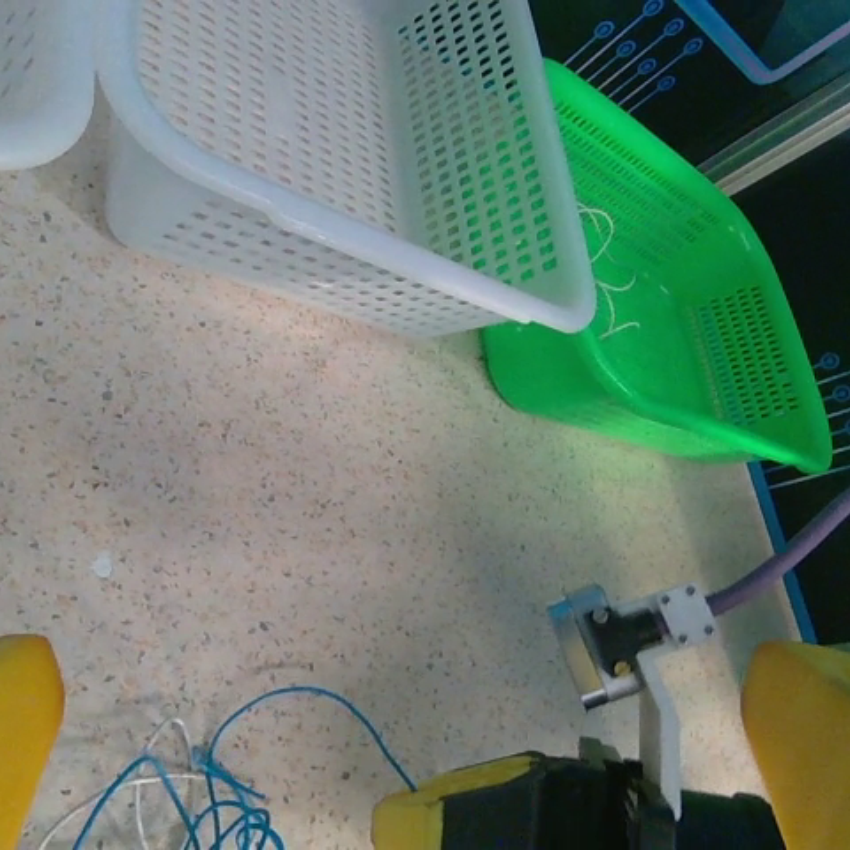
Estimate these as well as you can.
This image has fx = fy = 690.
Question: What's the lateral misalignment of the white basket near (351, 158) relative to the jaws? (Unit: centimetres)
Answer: About 3.3 centimetres left, I think.

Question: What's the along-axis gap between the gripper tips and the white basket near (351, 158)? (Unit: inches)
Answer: Something like 15.8 inches.

